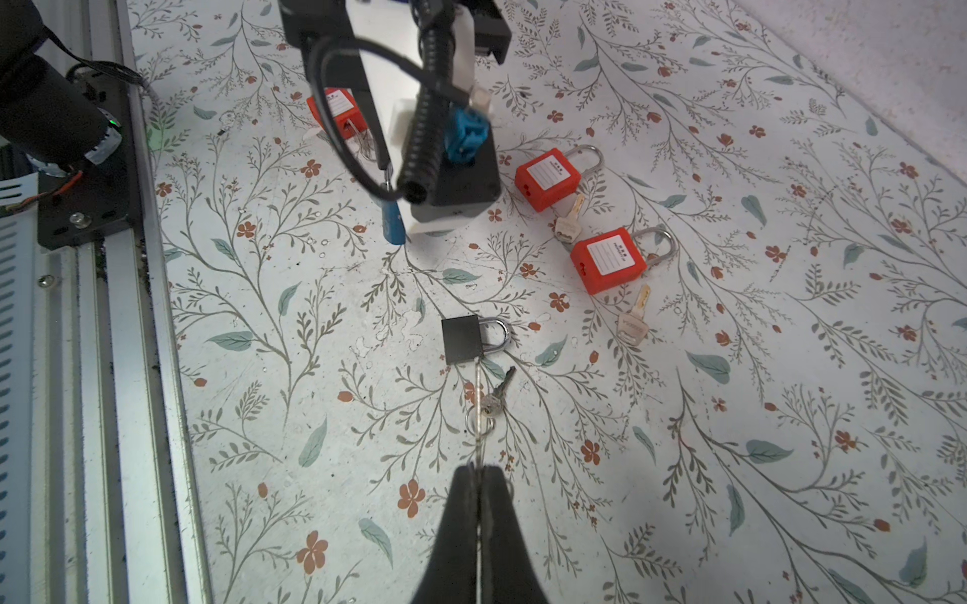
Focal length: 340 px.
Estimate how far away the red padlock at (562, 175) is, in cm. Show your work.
Real size ≈ 4.2 cm
Opposite edges: (548, 151), (572, 192)
Size in pixels = √((572 - 548)² + (192 - 151)²) = 48 px
Depth = focal length × real size / size in pixels = 340 × 4.2 / 48 = 29.8 cm
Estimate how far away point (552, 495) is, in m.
0.222
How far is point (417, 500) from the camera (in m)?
0.219
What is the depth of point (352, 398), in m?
0.241
